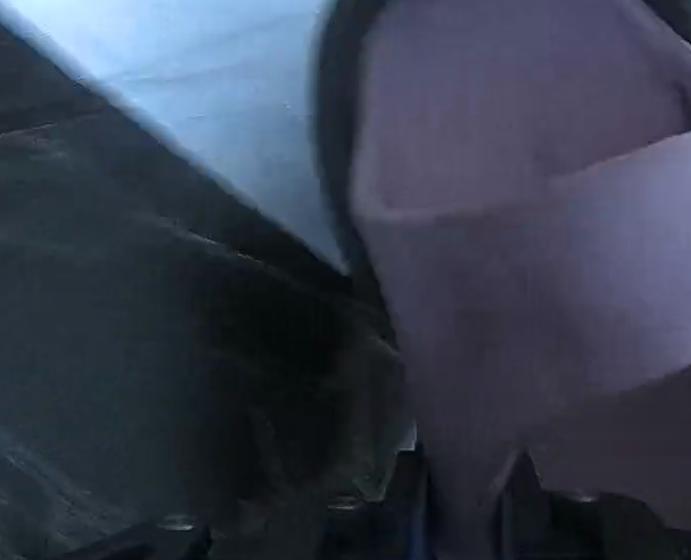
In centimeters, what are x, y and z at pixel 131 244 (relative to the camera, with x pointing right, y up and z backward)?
(-6.7, 1.2, -23.6)

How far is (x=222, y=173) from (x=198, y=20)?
0.072m

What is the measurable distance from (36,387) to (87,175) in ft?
0.237

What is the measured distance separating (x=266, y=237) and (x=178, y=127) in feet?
0.168

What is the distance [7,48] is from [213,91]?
7.9cm

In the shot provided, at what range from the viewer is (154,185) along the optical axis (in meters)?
0.248

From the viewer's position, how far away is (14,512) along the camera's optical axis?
0.190 meters

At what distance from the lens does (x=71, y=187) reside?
9.30 inches

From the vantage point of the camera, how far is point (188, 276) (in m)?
0.238

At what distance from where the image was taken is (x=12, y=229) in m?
0.223

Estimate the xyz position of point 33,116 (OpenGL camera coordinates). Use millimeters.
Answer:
(-106, 55, -240)

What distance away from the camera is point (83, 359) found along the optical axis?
0.704 feet

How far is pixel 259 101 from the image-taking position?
281 mm

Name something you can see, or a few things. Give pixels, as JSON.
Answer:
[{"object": "purple clog slipper", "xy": [583, 226]}]

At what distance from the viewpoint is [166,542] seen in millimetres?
90
